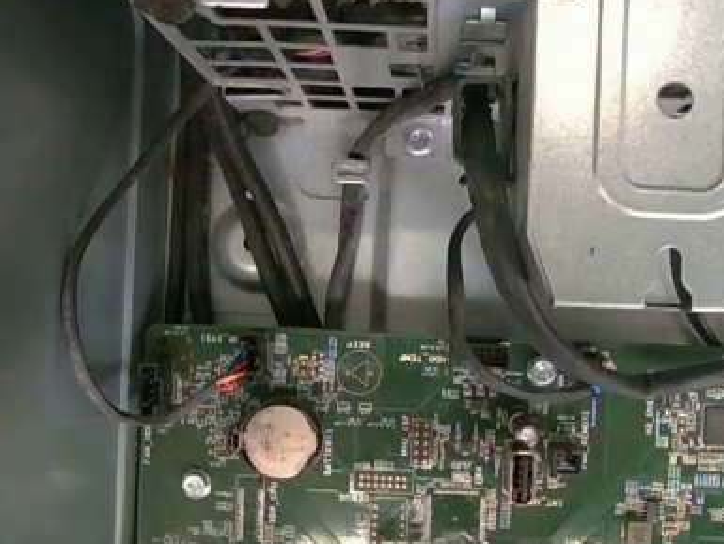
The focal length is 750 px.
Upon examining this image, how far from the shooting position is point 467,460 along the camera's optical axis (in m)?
0.203

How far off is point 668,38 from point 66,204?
0.425 ft

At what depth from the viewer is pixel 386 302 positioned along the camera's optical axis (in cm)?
22.2

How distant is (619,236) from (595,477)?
0.336ft

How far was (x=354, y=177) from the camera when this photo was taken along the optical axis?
0.720 ft

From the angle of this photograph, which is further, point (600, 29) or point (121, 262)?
point (121, 262)

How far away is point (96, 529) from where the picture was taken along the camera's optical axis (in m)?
0.192

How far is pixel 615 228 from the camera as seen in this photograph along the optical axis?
122 mm

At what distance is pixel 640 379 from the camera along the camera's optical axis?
0.185 m

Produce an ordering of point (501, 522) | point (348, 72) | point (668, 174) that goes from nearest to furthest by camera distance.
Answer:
point (668, 174) < point (348, 72) < point (501, 522)

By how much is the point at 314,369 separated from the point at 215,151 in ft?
0.227

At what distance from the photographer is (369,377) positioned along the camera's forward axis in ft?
0.678

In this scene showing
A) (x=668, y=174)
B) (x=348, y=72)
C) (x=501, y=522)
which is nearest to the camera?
(x=668, y=174)

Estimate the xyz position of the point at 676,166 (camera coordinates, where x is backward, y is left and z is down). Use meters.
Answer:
(-0.122, -0.053, -0.018)

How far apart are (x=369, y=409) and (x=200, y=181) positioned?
3.32 inches

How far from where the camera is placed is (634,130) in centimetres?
12.3

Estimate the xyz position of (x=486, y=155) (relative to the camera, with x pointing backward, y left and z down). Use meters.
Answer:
(-0.139, -0.023, -0.022)

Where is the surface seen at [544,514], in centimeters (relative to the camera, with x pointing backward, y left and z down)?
(-20.1, -5.1, 6.7)

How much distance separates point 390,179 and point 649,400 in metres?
0.098

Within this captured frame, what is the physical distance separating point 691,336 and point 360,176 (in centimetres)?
10.8

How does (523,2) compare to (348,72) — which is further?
(348,72)

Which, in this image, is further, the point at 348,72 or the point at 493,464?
the point at 493,464

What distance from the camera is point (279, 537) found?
0.207m
